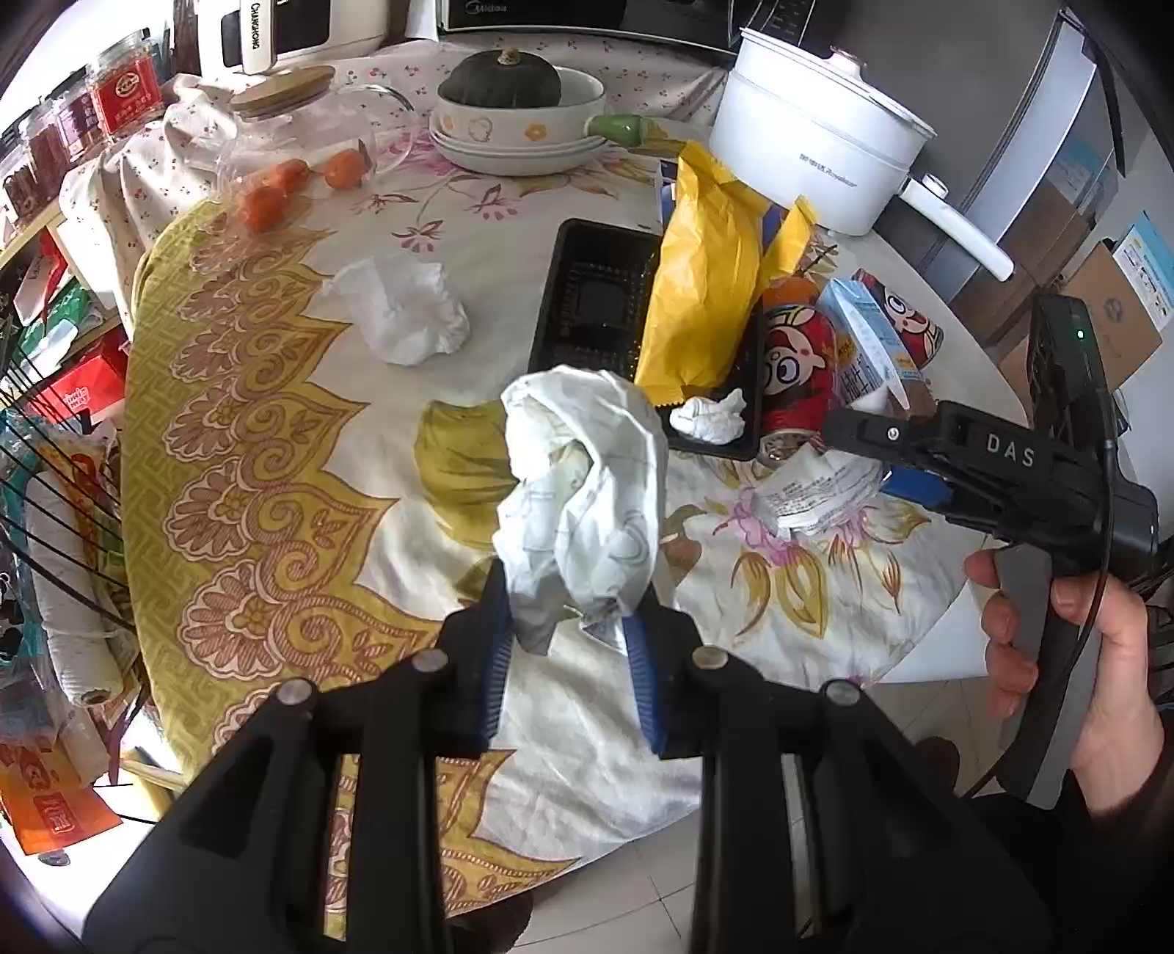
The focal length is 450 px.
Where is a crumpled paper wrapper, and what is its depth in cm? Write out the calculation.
Pixel: (583, 498)
Edges: (574, 609), (588, 370)
Span in pixels = √((588 - 574)² + (609 - 370)²) = 239 px
Physical span ≈ 5.6 cm
Distance = focal length · physical span / span in pixels = 450 · 5.6 / 239 = 10.5 cm
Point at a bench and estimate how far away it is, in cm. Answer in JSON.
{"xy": [241, 412], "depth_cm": 20.3}
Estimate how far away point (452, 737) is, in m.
0.063
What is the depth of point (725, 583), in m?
0.199
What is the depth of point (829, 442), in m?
0.173
